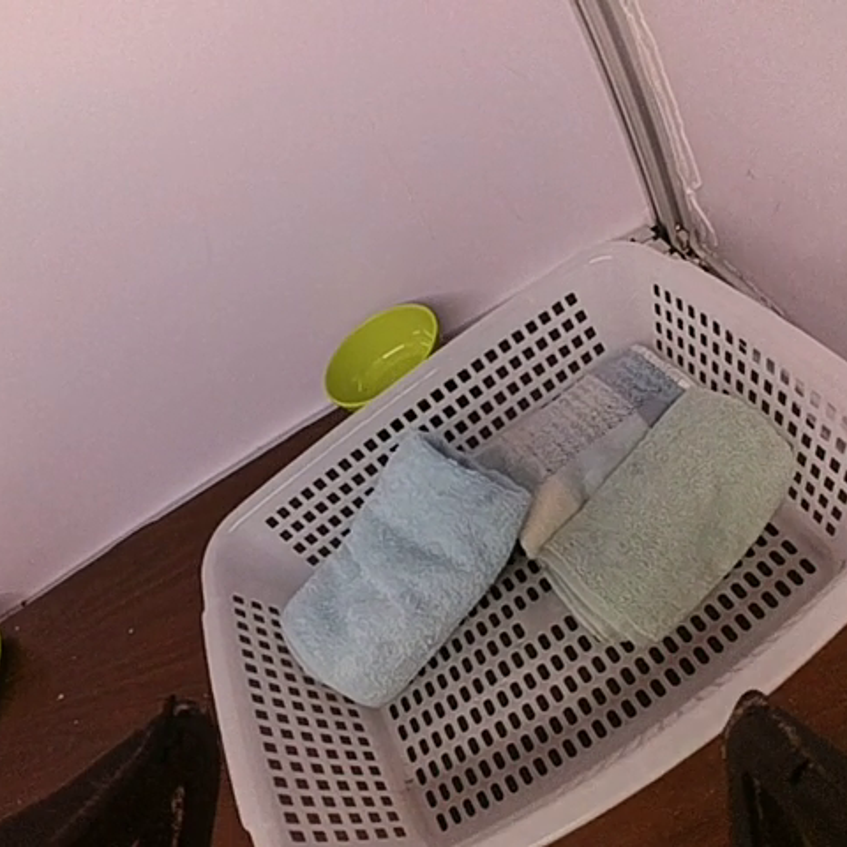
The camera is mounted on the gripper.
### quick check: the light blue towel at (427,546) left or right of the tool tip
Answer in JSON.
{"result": "left"}

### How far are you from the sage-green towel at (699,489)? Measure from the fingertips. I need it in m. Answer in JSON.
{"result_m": 0.216}

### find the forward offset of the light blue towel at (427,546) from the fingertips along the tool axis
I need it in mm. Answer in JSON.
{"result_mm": 202}

